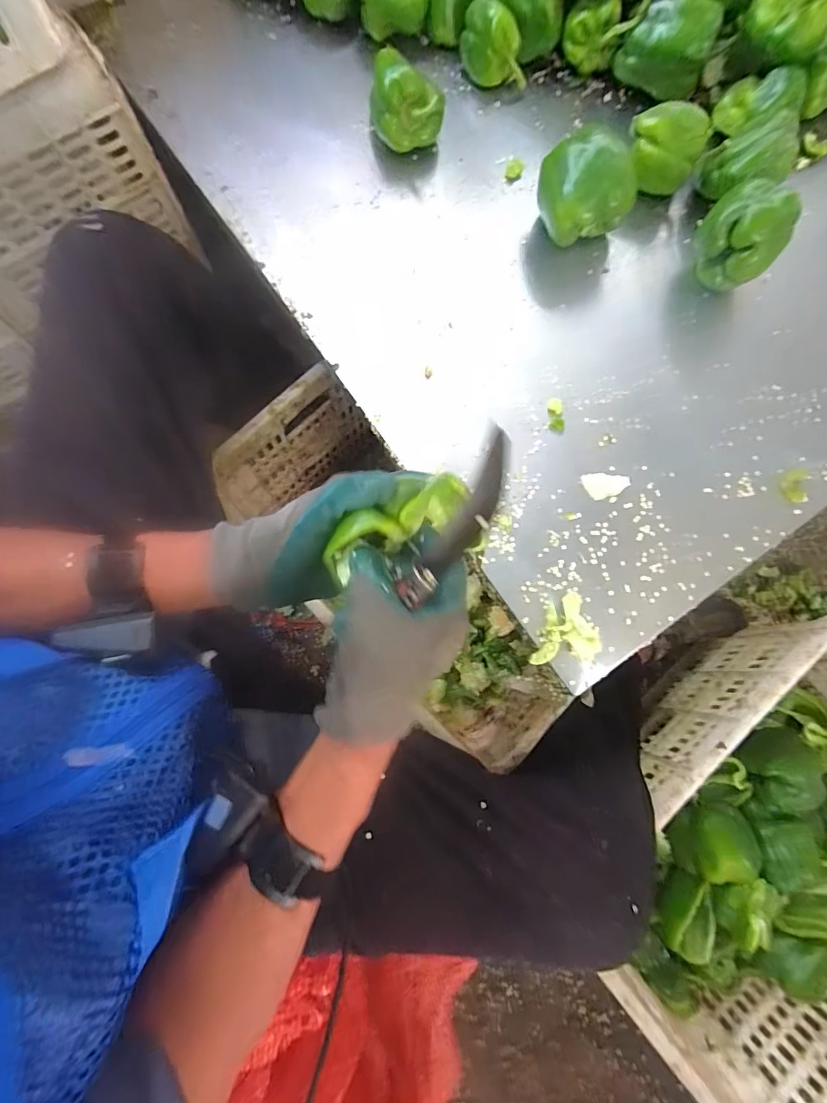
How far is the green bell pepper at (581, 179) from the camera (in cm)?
52.1
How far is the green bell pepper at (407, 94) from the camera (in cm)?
57.4
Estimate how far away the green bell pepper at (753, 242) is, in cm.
51.2
